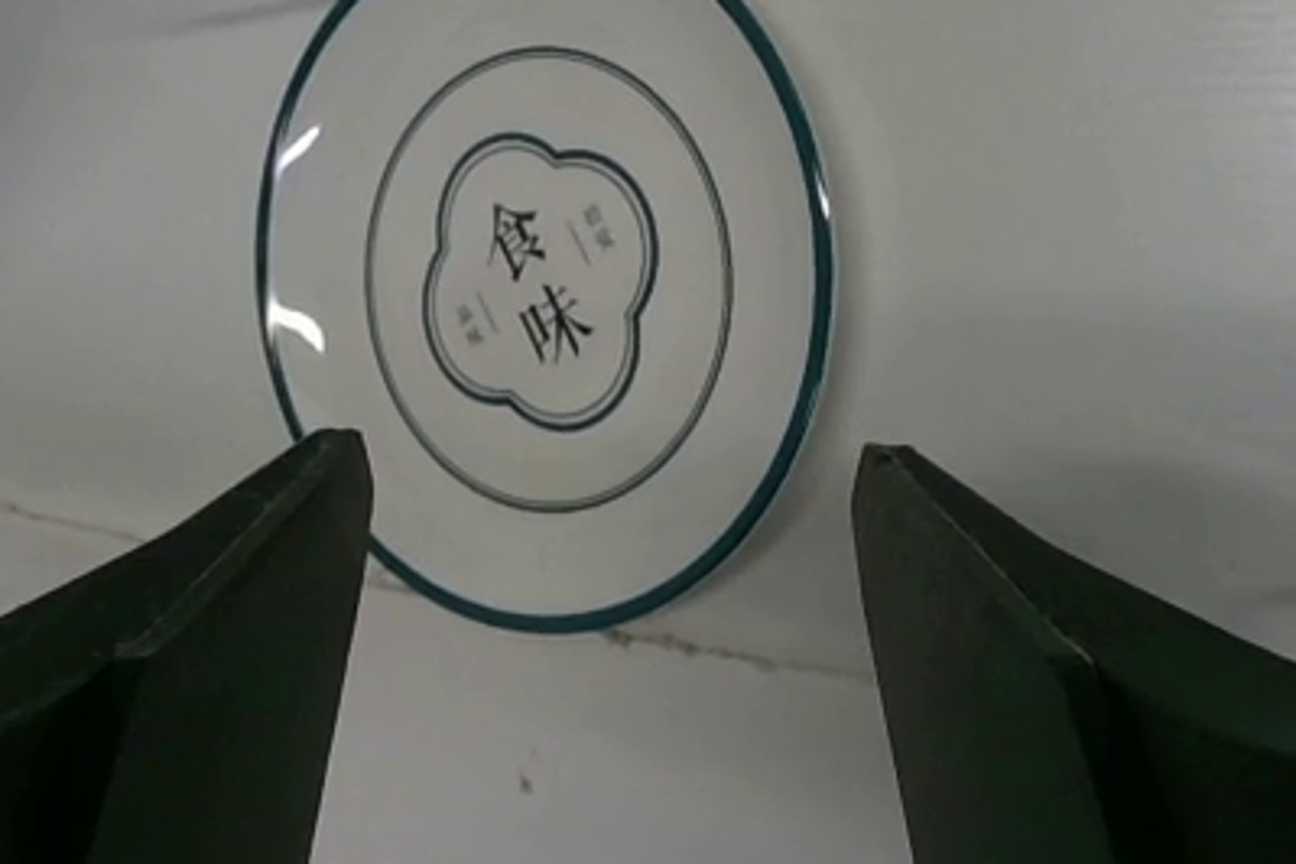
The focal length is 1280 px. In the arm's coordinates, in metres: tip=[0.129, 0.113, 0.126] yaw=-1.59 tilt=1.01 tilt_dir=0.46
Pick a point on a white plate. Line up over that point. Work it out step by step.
White plate: at (547, 219)
Going straight down, the gripper lands at: (998, 382)
Error right in the image ≈ -0.112 m
Error up in the image ≈ 0.037 m
Image right, in the arm's axes = (cos(yaw), sin(yaw)) = (cos(-1.59), sin(-1.59)) = (-0.019, -1.000)
Image up, in the arm's axes = (-sin(yaw), cos(yaw)) = (1.000, -0.019)
Move = error right × image right + error up × image up = -0.112 × (-0.019, -1.000) + 0.037 × (1.000, -0.019) = (0.039, 0.111) m
Target = tip + move = (0.129, 0.113) + (0.039, 0.111) = (0.168, 0.224) m
Length of the move = √(0.039² + 0.111²) = 0.118 m
Lined up already (within 0.02 m)? 0.118 ≥ 0.02, so no
